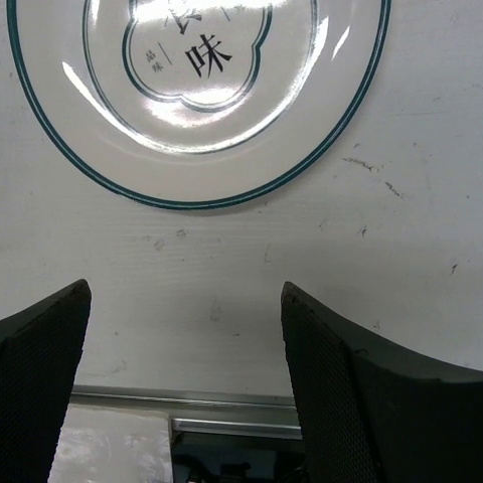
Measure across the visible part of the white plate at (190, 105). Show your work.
Real size ≈ 16.4 cm
Edges: (31, 104), (358, 104)
Size in pixels = 358 - 31 = 327 px
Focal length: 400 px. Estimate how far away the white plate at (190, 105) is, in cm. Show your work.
Depth = focal length × real size / size in pixels = 400 × 16.4 / 327 = 20.1 cm
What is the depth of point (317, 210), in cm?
21.0
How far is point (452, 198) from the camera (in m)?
0.20
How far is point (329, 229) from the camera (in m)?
0.21
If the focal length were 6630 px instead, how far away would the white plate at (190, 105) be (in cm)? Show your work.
Depth = focal length × real size / size in pixels = 6630 × 16.4 / 327 = 332.5 cm
